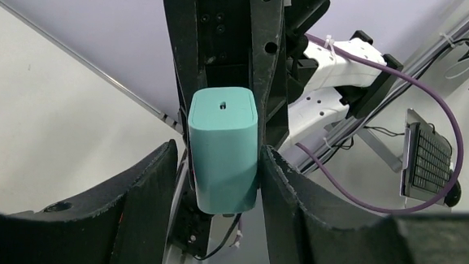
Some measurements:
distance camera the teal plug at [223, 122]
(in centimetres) 12.2
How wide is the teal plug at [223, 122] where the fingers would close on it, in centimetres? 2.6
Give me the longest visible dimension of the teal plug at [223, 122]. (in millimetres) 55
